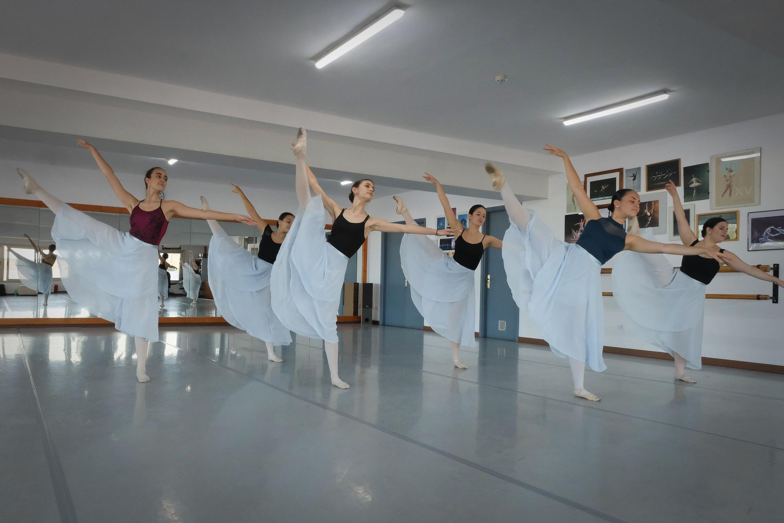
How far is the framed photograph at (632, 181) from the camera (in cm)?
720.3
